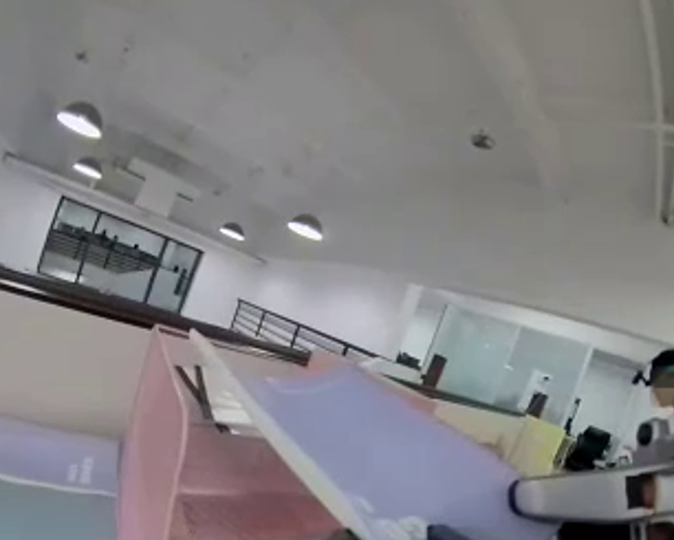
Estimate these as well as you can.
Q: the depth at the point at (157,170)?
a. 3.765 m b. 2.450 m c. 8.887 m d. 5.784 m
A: d
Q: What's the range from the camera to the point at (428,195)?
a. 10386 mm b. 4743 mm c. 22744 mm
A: b
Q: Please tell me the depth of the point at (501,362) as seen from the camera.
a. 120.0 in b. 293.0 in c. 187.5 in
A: c
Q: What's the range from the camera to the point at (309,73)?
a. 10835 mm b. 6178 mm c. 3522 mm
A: c
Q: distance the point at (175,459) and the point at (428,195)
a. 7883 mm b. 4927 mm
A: b
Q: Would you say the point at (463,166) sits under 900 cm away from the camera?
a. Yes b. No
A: a
